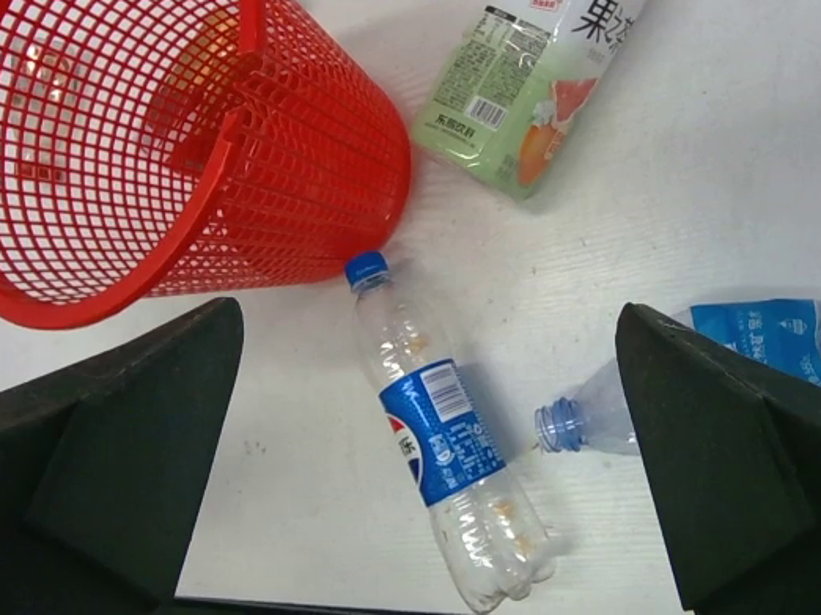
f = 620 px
Query: Scrolling through this picture from its lower end, which of the blue cap near [367, 265] or the blue-capped Pepsi bottle near [489, 529] do you come across first?
Result: the blue-capped Pepsi bottle
Query: After turning the picture upside down, would the blue-capped Pepsi bottle near [489, 529] end up nearer the top edge than the blue cap near [367, 265]?
Result: yes
